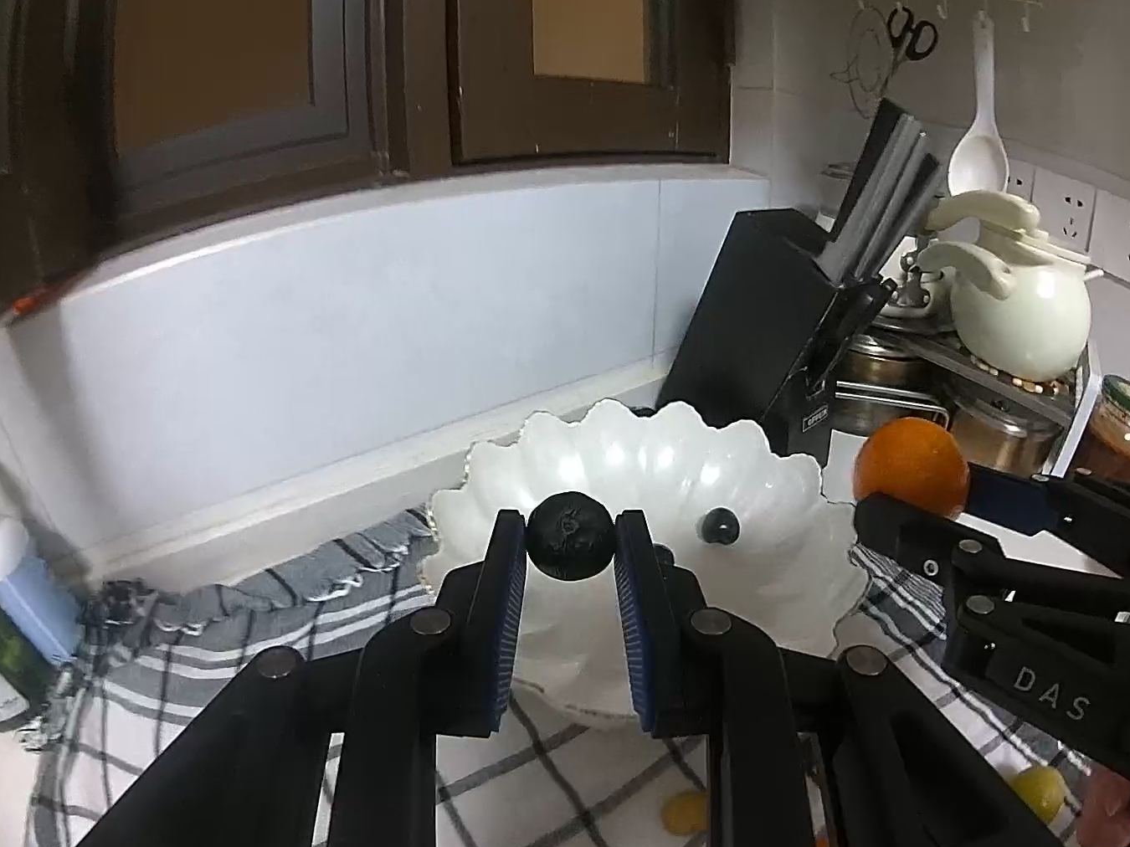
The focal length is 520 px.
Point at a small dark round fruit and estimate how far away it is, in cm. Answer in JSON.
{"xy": [572, 536], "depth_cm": 12.0}
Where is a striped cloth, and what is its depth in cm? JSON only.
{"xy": [544, 801], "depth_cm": 21.1}
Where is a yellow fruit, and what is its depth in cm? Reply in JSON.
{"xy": [684, 813], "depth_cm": 18.7}
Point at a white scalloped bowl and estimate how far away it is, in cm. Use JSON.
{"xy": [791, 578], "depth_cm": 31.8}
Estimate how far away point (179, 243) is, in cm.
27.2
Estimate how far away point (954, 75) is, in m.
0.344
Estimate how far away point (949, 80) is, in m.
0.352
